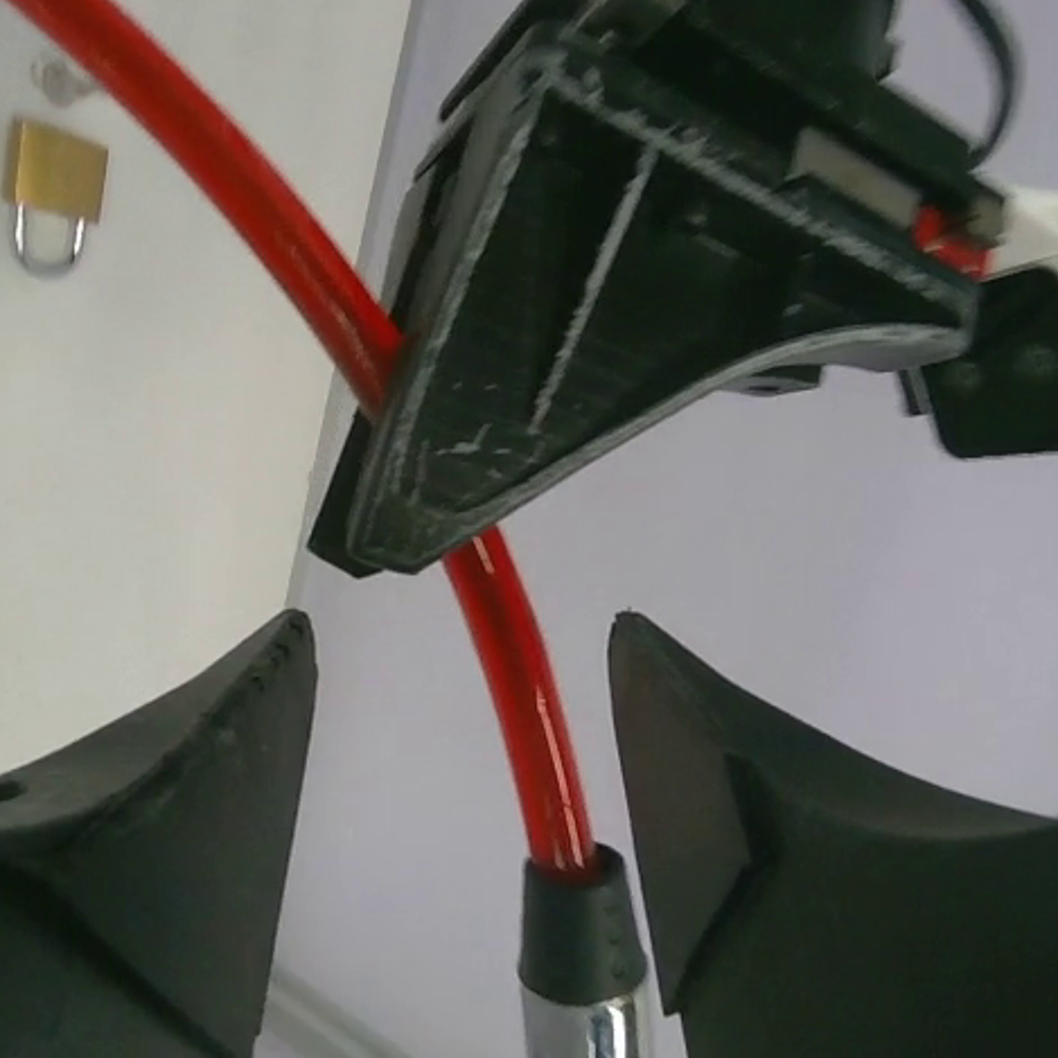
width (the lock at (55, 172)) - 46 mm.
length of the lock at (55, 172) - 73 mm.
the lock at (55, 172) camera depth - 430 mm.
